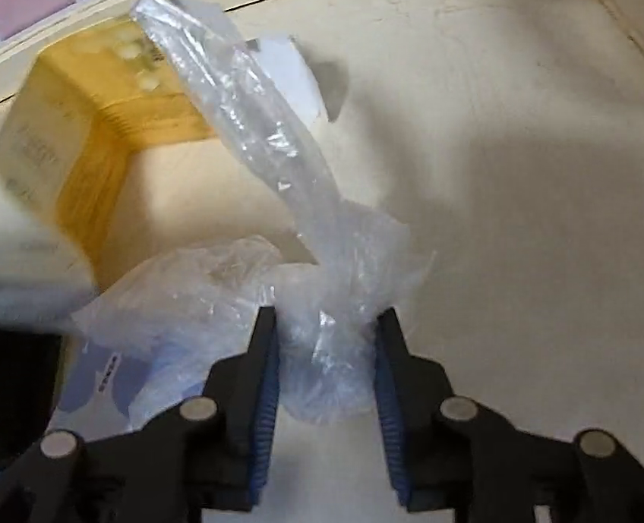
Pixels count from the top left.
Which sits in front relative to the camera, the cream counter at column 551, row 247 or the surface at column 437, row 140? The cream counter at column 551, row 247.
From this vantage point, how far off is the surface at column 194, row 221? Approx. 20.8 centimetres.
The surface at column 336, row 141 — depth? Approx. 20.6 centimetres.
depth check: the surface at column 187, row 228 beyond the surface at column 266, row 270? Yes.
From the camera, how far is the surface at column 218, row 496? Approx. 7.2 centimetres.
